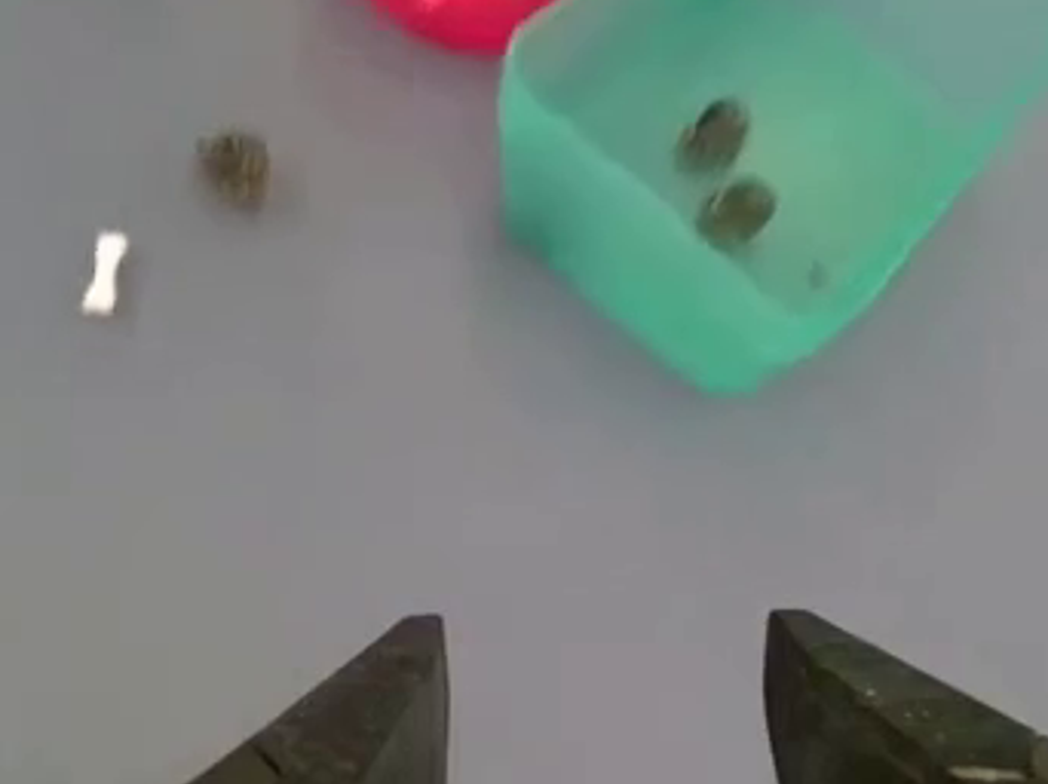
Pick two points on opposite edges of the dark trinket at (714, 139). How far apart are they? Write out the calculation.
Physical size ≈ 2.7 cm
Opposite edges: (686, 168), (742, 112)
Size in the image = √((742 - 686)² + (168 - 112)²) = 79 px
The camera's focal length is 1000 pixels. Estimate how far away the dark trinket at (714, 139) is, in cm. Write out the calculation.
Distance = focal length × physical size / size in the image = 1000 × 2.7 / 79 = 34.2 cm
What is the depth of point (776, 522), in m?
0.319
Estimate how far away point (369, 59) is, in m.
0.352
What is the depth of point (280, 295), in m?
0.316
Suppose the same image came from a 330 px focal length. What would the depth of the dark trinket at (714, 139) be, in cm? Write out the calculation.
Distance = focal length × physical size / size in the image = 330 × 2.7 / 79 = 11.3 cm
